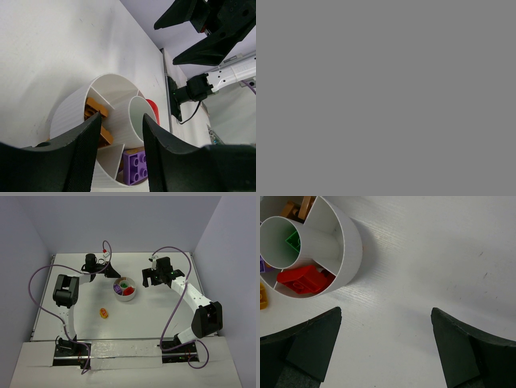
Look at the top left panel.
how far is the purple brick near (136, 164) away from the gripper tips roughly 2.5 inches
